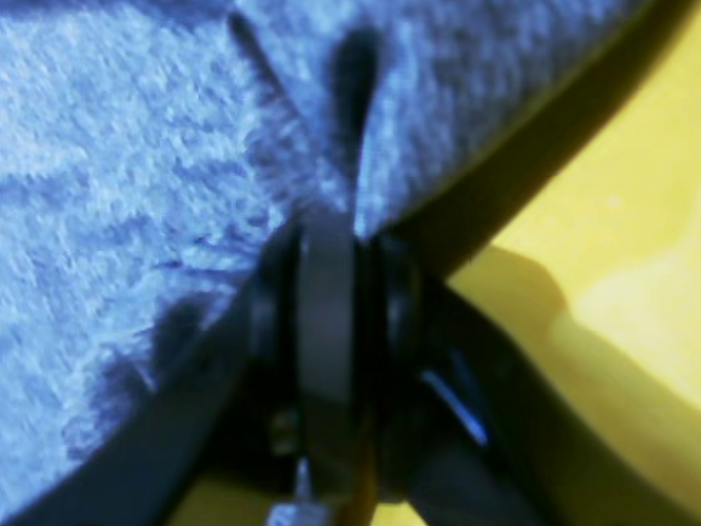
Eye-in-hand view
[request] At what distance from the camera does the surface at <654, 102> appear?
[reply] The surface at <654, 102> sits about 10.5 cm away.
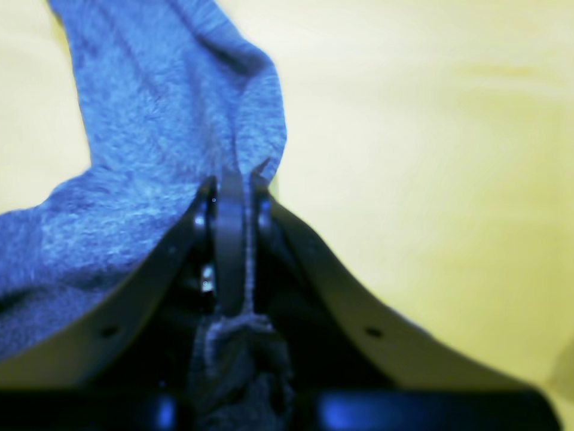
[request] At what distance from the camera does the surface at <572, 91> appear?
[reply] The surface at <572, 91> sits about 23.8 cm away.
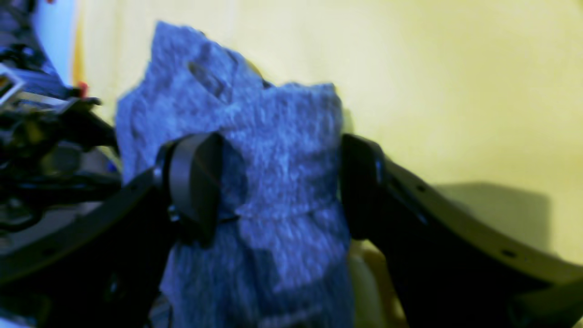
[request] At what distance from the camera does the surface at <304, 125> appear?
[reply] The surface at <304, 125> sits about 9.3 cm away.
